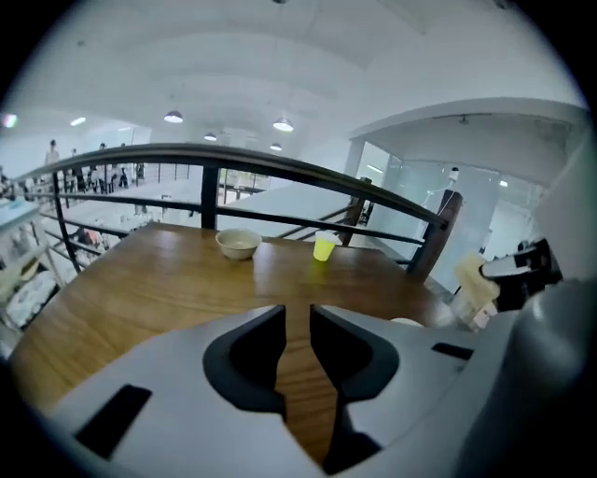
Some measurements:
In this photo, of the surface at (416, 192) and the surface at (183, 236), the one closer to the camera is the surface at (183, 236).
The segment joining the bowl seen at (240, 244) and the surface at (183, 236) has a length of eight inches.
Between the surface at (290, 219) and the bowl seen at (240, 244), the greater distance from the camera belongs to the surface at (290, 219).
Out of the surface at (318, 238) and the surface at (308, 211), closest to the camera is the surface at (318, 238).
